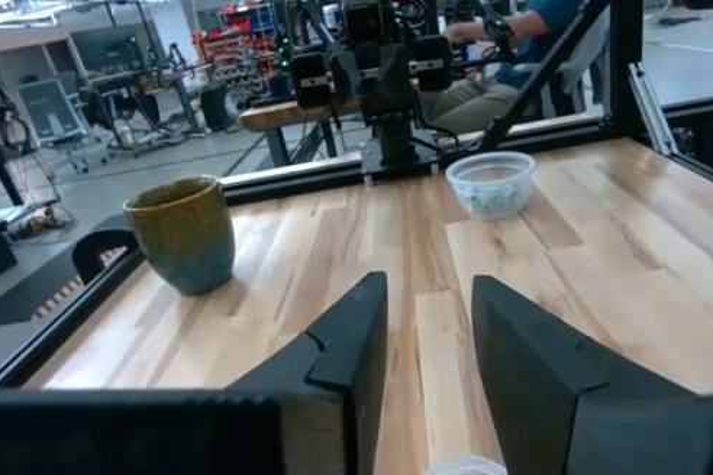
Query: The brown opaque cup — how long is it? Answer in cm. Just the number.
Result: 13.0
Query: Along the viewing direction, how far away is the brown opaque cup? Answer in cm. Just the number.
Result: 47.7
